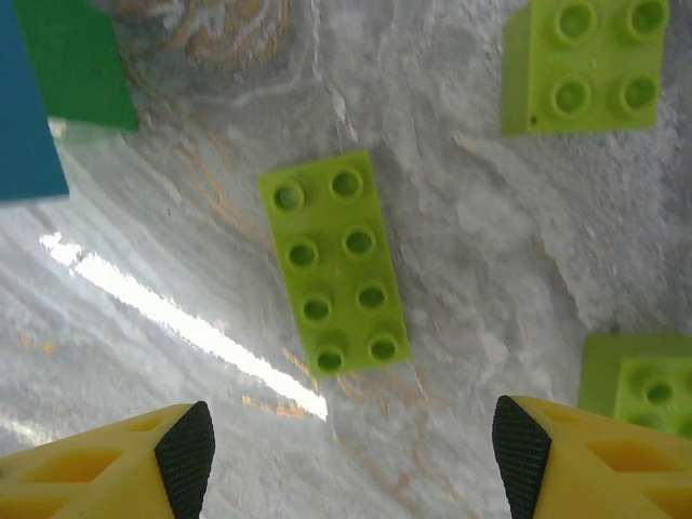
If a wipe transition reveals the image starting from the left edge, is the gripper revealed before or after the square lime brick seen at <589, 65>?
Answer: before
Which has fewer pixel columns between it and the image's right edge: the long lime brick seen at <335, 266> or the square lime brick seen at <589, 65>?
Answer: the square lime brick
